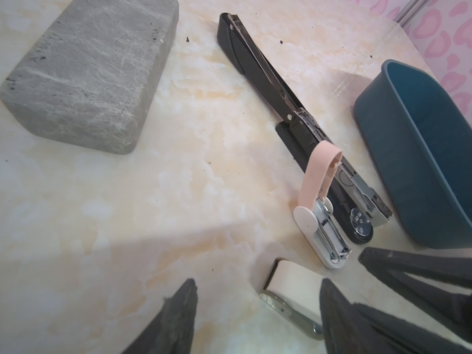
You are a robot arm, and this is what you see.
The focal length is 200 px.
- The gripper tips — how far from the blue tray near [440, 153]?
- 388 millimeters
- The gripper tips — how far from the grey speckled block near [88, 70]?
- 166 millimeters
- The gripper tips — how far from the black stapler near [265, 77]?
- 196 millimeters
